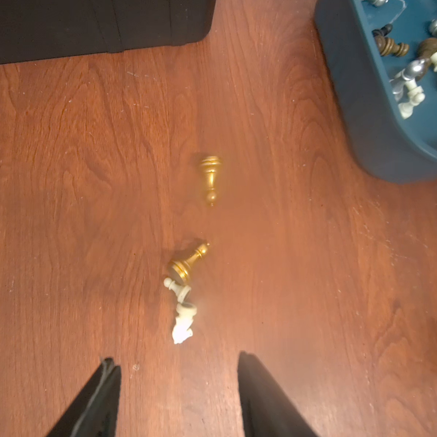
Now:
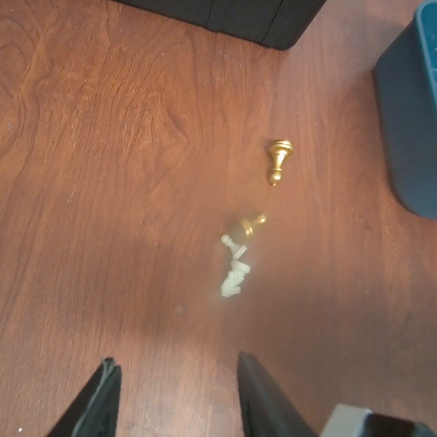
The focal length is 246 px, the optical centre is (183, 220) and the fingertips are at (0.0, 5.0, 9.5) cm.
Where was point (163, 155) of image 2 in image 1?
[91, 212]
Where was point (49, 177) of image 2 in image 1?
out of view
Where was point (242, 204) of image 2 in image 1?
[182, 236]
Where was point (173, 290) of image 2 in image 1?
[126, 349]
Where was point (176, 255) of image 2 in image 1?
[122, 312]
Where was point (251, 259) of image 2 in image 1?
[199, 294]
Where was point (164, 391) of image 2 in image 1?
out of view
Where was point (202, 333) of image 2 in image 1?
[162, 385]
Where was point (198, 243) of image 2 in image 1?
[143, 293]
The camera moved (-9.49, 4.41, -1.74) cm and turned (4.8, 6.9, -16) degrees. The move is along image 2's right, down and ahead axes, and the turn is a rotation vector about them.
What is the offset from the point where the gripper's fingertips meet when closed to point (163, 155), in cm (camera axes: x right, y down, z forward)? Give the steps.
Same point in image 1: (91, 212)
Lens distortion: small
Corrected for the turn = (91, 212) rotated by (-4.8, -6.9, 16) degrees = (60, 202)
Parallax in x = 60 - 163 = -103 px
Pixels from centre = 60 - 183 = -123 px
Depth = (focal length * move right - pixels from centre * move ahead) / parallax = (246 * (-9.49) - (-123) * (-1.74)) / (-103) = (-2334.54 - 214.02) / (-103) = -2548.56 / (-103) = 24.7 cm
Right of the camera ≈ -2.0 cm
Down from the camera ≈ -6.1 cm
From the fingertips = (right, down, depth) - fingertips = (-2.0, -6.1, 24.7) - (0.0, 5.0, 9.5) = (-2.0, -11.1, 15.2) cm
Between the fingers? no
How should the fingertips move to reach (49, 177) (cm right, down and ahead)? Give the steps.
Same point in image 1: out of view, so can't triangulate
Estimated depth ≈ 21.8 cm
Right of the camera ≈ -11.8 cm
Down from the camera ≈ -3.6 cm
From the fingertips = (right, down, depth) - fingertips = (-11.8, -3.6, 21.8) - (0.0, 5.0, 9.5) = (-11.8, -8.6, 12.3) cm
Between the fingers? no
